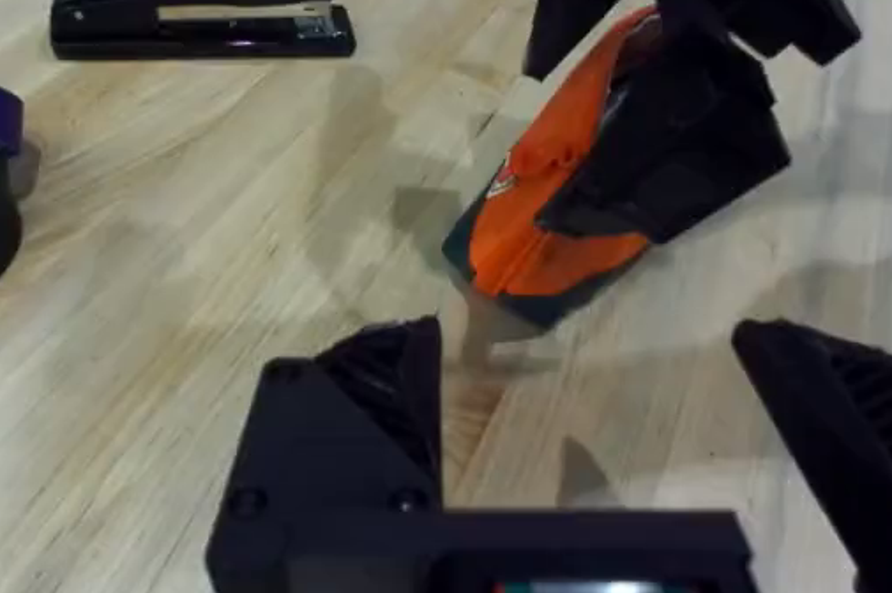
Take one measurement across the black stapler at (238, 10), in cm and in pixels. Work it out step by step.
Real span ≈ 17.8 cm
Edge pixels: (52, 10), (345, 10)
Apparent span = 345 - 52 = 293 px
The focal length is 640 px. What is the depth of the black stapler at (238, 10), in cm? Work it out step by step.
Distance from the camera = focal length · real span / apparent span = 640 · 17.8 / 293 = 38.9 cm
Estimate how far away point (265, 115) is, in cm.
40.0
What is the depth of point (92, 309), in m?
0.31
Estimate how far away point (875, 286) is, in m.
0.44
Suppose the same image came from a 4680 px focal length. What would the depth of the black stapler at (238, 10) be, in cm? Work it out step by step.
Distance from the camera = focal length · real span / apparent span = 4680 · 17.8 / 293 = 284.3 cm
